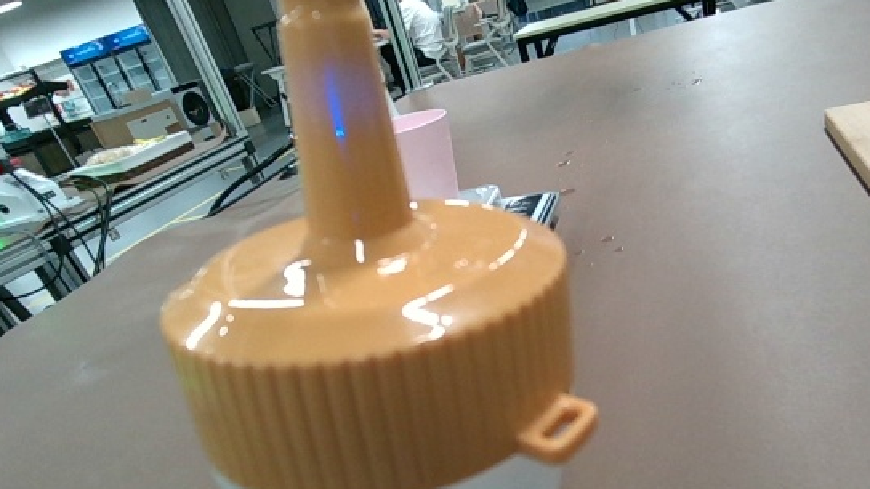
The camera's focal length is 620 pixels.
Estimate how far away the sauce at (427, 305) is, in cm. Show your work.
True span ~ 4.8 cm
Edges: (185, 392), (566, 256)
Apparent span = sqrt((566 - 185)**2 + (392 - 256)**2) = 405 px
Depth = focal length * true span / apparent span = 620 * 4.8 / 405 = 7.3 cm
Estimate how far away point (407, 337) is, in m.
0.065
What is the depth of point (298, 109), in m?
0.073
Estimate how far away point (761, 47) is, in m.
1.019
